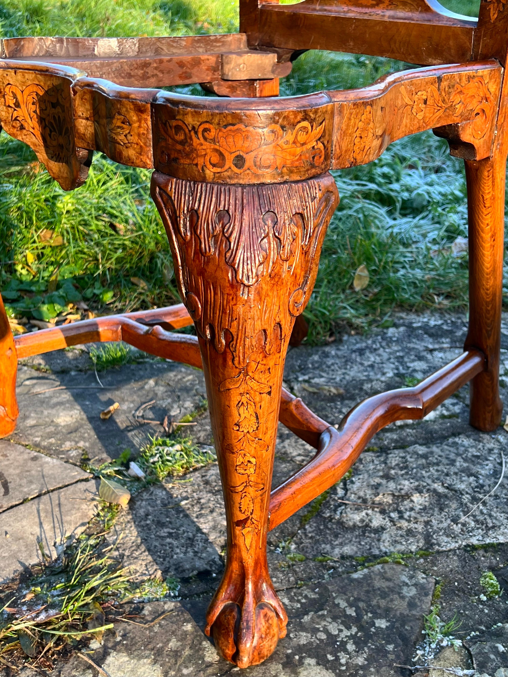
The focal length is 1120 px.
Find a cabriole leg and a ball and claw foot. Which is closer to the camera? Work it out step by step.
Cabriole leg: at (246, 361), depth ≈ 87.8 cm
Ball and claw foot: at (246, 621), depth ≈ 96.8 cm
Compare the depths: 87.8 < 96.8
Closer: cabriole leg
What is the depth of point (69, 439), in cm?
134.0
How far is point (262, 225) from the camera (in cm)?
83.4
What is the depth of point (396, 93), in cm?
93.7
